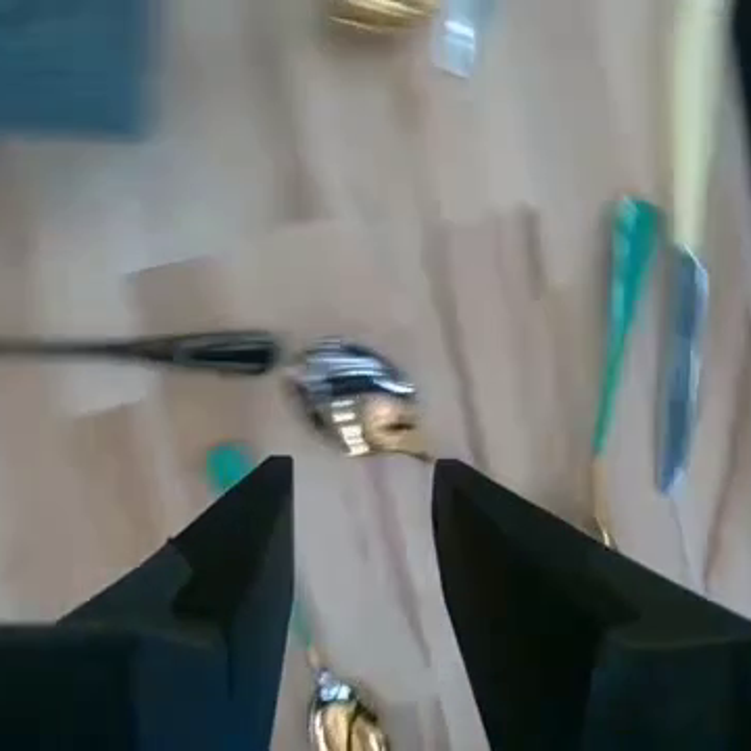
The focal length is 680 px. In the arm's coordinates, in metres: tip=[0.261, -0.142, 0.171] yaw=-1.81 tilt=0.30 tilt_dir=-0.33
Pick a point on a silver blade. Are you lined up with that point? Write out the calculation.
Silver blade: at (689, 293)
Where the gripper would land: (318, 390)
Error right in the picture ≈ 0.156 m
Error up in the picture ≈ 0.040 m
Picture right, in the arm's axes = (cos(yaw), sin(yaw)) = (cos(-1.81), sin(-1.81)) = (-0.237, -0.972)
Picture up, in the arm's axes = (-sin(yaw), cos(yaw)) = (0.972, -0.237)
Move = error right * picture right + error up * picture up = 0.156 * (-0.237, -0.972) + 0.040 * (0.972, -0.237) = (0.002, -0.161) m
Goal = tip + move = (0.261, -0.142) + (0.002, -0.161) = (0.263, -0.303) m
Distance to move = sqrt(0.002^2 + (-0.161)^2) = 0.161 m
Lined up (within 0.02 m)? 0.161 >= 0.02, so no
